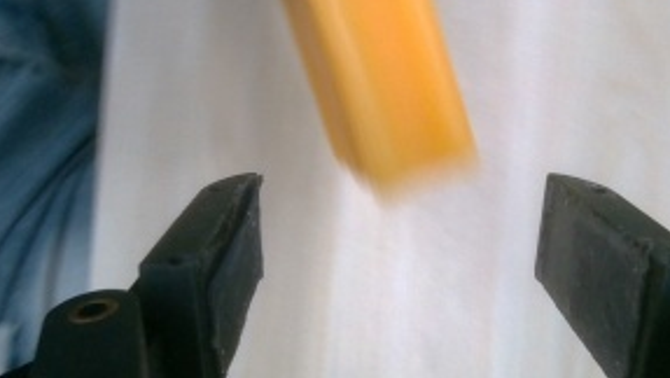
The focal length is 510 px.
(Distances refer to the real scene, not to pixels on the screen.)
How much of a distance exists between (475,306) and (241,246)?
0.624 ft

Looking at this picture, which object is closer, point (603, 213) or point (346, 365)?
point (603, 213)

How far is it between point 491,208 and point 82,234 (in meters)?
0.20

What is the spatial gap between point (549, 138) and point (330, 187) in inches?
4.50

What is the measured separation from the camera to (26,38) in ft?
0.77

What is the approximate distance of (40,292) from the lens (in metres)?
0.24

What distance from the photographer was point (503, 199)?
9.87 inches

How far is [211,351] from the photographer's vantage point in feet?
0.25

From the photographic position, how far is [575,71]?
253mm

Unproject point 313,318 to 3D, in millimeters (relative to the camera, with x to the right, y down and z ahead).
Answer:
(-10, 62, 244)

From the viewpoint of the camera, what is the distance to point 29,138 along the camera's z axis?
23.5 centimetres

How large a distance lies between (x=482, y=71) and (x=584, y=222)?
0.18 metres

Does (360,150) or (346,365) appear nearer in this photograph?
(360,150)

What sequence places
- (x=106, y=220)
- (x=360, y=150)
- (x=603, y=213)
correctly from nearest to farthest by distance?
(x=603, y=213) → (x=360, y=150) → (x=106, y=220)

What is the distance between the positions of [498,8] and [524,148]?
72 mm

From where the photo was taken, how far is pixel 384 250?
9.69 inches

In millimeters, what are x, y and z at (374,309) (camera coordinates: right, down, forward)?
(20, 58, 247)

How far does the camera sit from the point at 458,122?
13.1cm

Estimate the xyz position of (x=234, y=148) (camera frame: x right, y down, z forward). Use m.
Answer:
(-0.046, -0.019, 0.237)

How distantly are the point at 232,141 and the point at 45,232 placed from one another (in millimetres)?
95

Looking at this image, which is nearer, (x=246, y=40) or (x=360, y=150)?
(x=360, y=150)

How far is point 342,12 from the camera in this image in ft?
0.41

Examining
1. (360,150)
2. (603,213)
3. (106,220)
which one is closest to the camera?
(603,213)
